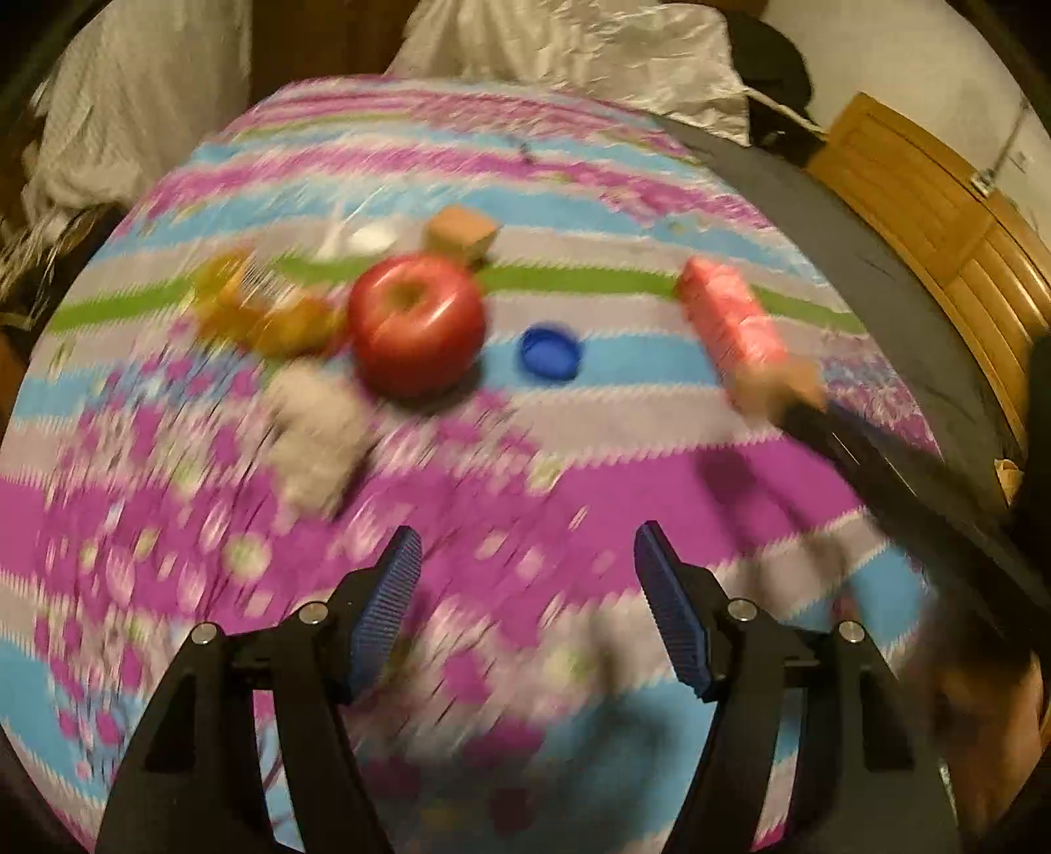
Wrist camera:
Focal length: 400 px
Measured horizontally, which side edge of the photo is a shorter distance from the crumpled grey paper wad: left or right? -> Left
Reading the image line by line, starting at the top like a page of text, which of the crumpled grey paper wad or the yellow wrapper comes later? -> The crumpled grey paper wad
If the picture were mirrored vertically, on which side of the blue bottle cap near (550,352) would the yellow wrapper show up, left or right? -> Left
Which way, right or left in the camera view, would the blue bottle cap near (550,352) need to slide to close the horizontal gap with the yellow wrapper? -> Left
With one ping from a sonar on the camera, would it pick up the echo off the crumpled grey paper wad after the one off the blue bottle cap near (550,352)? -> No
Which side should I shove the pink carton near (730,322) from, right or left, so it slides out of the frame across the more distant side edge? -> Right
